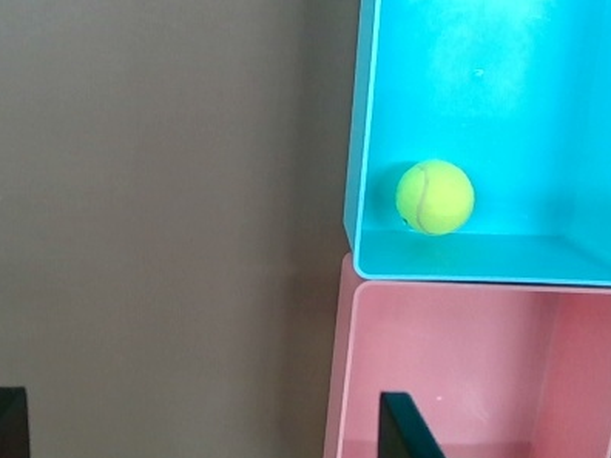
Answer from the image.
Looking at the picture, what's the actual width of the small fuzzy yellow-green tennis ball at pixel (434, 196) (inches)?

2.5 inches

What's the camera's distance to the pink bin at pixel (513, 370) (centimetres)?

60.4 centimetres

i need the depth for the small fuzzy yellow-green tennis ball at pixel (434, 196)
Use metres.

0.500 metres

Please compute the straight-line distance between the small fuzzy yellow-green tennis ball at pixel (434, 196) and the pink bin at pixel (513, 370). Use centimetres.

23.6 centimetres

